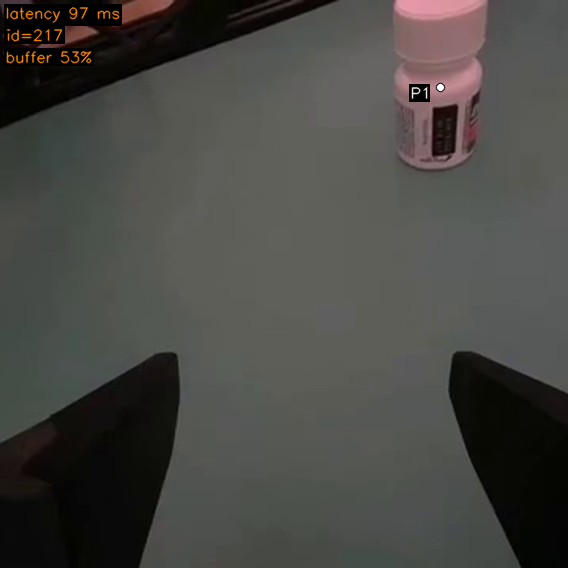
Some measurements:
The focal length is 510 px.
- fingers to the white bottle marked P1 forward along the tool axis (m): 0.114
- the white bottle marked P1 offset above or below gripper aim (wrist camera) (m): 0.061 up
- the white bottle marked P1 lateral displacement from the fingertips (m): 0.055 to the right
